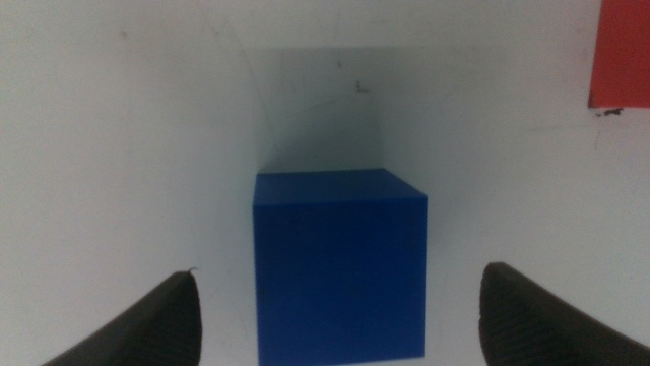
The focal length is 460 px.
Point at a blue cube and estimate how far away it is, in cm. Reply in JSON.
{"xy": [341, 219], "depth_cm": 13.1}
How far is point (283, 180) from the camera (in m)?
0.163
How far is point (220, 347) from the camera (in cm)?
18.5
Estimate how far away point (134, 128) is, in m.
0.161
